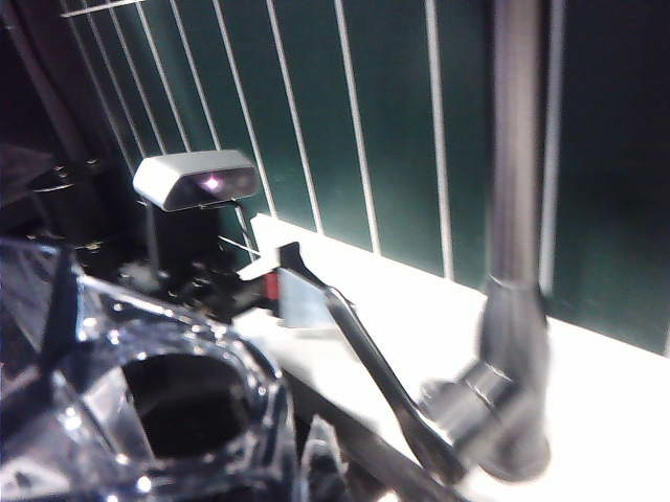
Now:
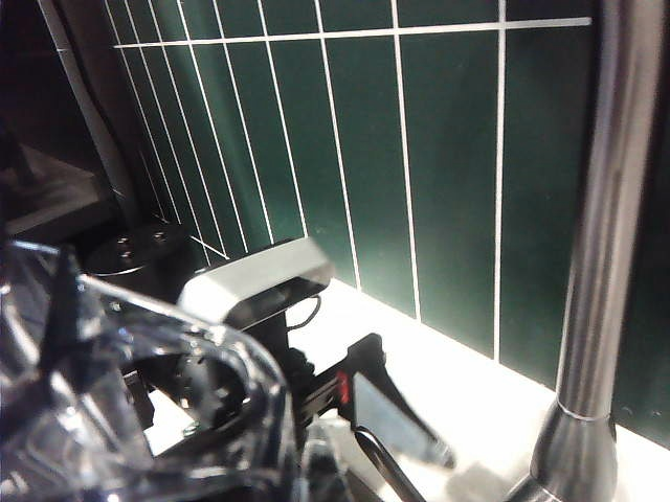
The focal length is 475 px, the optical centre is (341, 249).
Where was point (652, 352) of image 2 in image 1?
[581, 241]
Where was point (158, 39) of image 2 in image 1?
[106, 2]
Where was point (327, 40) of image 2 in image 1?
out of view
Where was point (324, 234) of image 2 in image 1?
[282, 181]
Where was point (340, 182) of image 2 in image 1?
[293, 124]
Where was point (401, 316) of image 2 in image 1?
[360, 251]
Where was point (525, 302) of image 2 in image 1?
[468, 215]
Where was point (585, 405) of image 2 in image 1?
[512, 271]
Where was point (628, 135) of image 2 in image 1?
out of view
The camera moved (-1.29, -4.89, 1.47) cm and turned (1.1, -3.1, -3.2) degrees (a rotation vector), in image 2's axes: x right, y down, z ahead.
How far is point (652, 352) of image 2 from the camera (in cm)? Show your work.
In image 1: (581, 241)
Lens distortion: small
Corrected for the turn = (581, 241) rotated by (-1.1, 3.1, 3.2) degrees = (614, 265)
Shift in y = 265 - 352 = -87 px
Pixels from centre = 265 - 249 = 16 px
Depth = (focal length * move down - pixels from centre * move ahead) / shift = (475 * (-4.89) - 16 * 1.47) / (-87) = (-2322.75 - 23.52) / (-87) = -2346.27 / (-87) = 27.0 cm
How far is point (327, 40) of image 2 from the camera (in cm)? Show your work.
In image 1: out of view, so can't triangulate
Depth by eye ~ 37.5 cm
